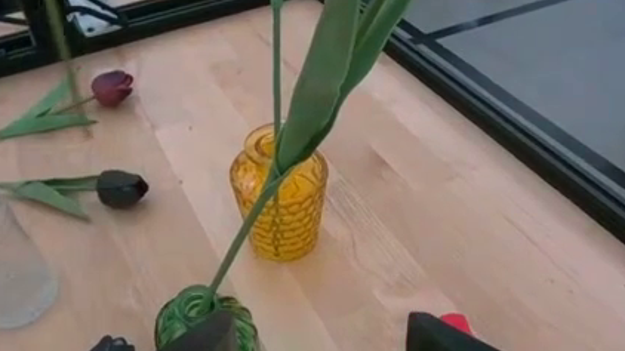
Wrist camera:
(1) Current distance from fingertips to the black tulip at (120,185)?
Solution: 35.0 cm
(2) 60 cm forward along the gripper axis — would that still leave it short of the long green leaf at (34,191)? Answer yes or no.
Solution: No
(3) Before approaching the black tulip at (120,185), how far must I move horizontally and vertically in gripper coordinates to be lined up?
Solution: 15.0 cm left, 4.2 cm down
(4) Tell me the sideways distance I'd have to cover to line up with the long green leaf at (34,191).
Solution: 24.4 cm left
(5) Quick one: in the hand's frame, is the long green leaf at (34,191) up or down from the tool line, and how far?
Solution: 5.6 cm down
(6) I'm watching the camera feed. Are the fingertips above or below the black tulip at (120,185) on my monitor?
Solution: Below
